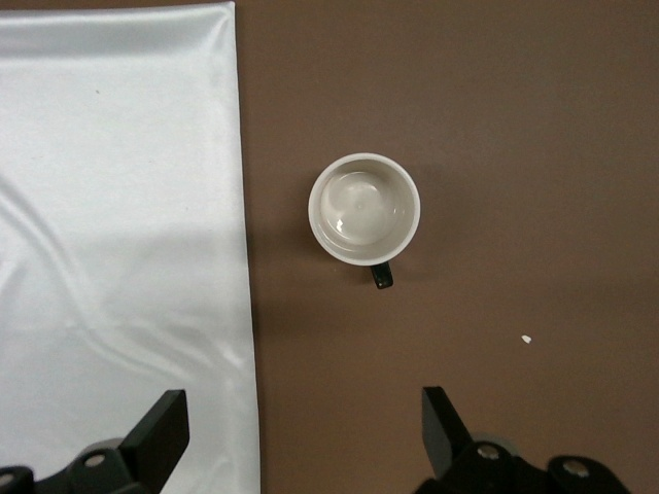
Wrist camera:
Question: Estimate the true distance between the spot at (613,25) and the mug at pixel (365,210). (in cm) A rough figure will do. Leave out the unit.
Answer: 30

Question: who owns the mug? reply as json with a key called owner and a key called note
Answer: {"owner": null, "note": "can't tell who owns it from the photo"}

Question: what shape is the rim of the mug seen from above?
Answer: round, like a circle

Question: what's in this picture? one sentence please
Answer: a mug with a white inside and a dark handle sits on a brown surface next to a shiny white cloth, with black gripper fingers at the bottom edge.

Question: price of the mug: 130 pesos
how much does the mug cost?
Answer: 130 pesos

